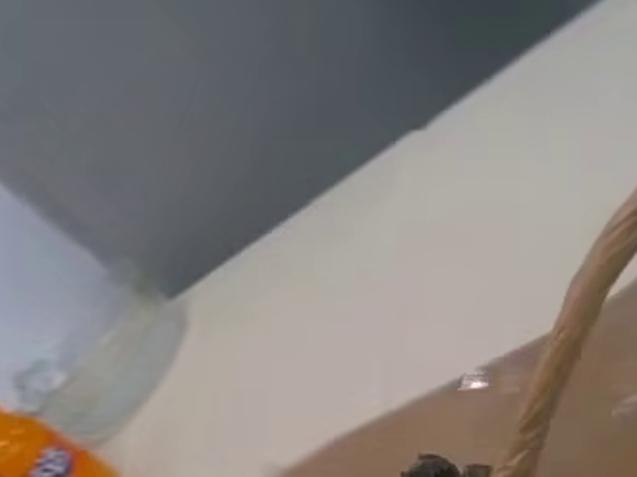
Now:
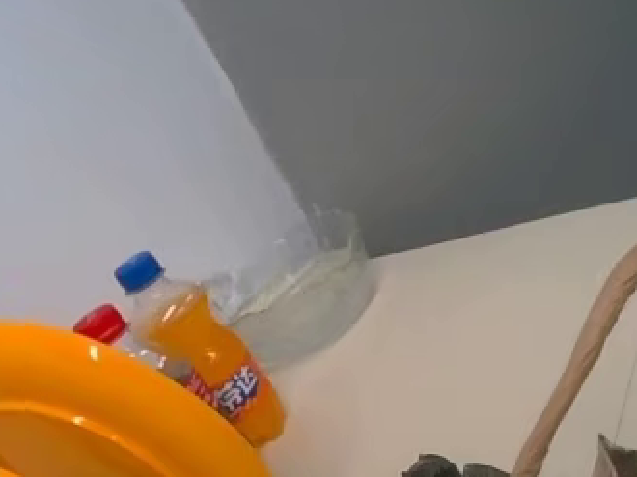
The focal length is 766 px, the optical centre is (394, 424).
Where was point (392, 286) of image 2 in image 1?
[202, 315]
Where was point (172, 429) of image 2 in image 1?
out of view
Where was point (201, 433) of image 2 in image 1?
out of view
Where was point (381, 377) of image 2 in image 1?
[200, 410]
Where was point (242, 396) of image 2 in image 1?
out of view
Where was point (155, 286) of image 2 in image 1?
out of view
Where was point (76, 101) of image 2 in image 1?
out of view
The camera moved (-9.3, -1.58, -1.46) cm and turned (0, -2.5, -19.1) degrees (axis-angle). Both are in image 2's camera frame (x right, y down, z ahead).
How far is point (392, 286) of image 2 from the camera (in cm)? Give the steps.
Match in image 1: (202, 315)
Lens distortion: small
Without the rotation = (202, 315) rotated by (0, 2.5, 19.1) degrees = (282, 265)
Shift in x = 282 - 392 = -110 px
Pixels from centre = 282 - 394 = -112 px
Depth = (focal length * move right - pixels from centre * move ahead) / shift = (766 * (-9.3) - (-112) * (-1.46)) / (-110) = (-7123.8 - 163.52) / (-110) = -7287.32 / (-110) = 66.2 cm
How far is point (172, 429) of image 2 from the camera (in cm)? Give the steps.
Match in image 1: out of view, so can't triangulate
Estimated depth ~ 33.6 cm
